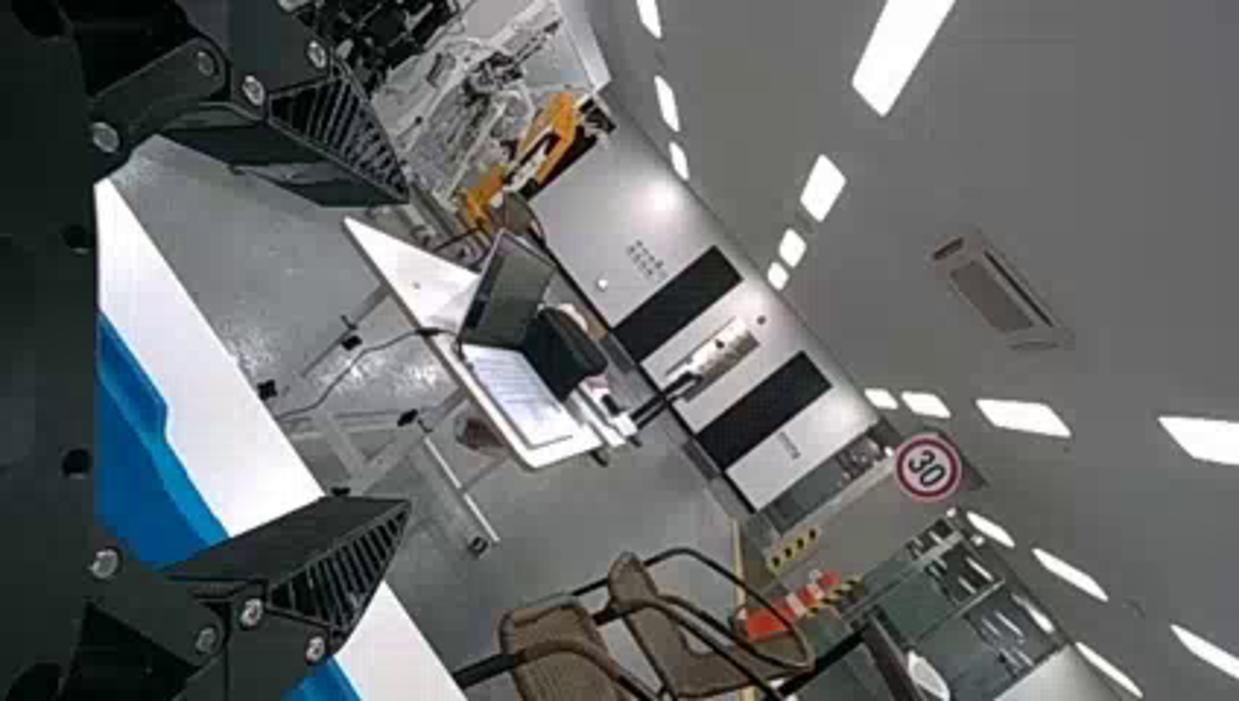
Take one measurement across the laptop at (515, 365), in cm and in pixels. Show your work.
Physical span ≈ 38.7 cm
Edge pixels: (497, 241), (527, 443)
Apparent span = sqrt((527 - 497)^2 + (443 - 241)^2) = 204 px
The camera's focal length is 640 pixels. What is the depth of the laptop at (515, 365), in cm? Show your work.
Distance = focal length * physical span / apparent span = 640 * 38.7 / 204 = 121.4 cm
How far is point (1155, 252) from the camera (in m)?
2.59
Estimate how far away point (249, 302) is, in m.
2.18
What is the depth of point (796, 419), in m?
8.77
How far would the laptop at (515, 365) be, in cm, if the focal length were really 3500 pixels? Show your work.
Distance = focal length * physical span / apparent span = 3500 * 38.7 / 204 = 664.0 cm
